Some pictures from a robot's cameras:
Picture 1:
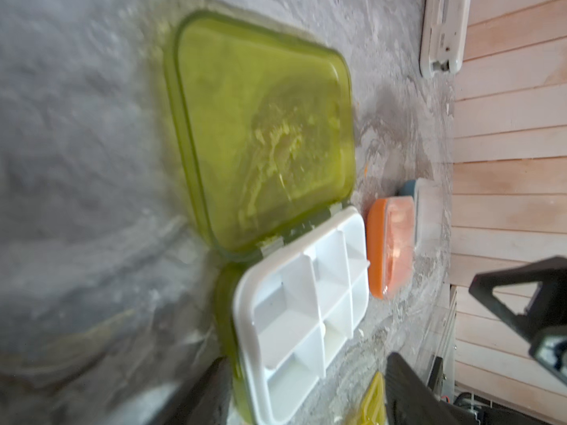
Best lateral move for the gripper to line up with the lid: right.
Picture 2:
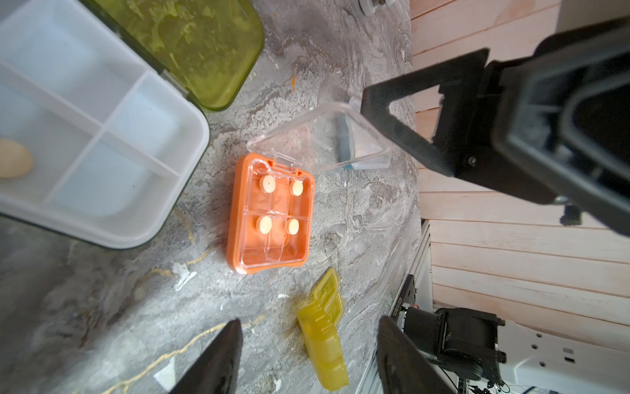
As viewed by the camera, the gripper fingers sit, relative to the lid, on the right.
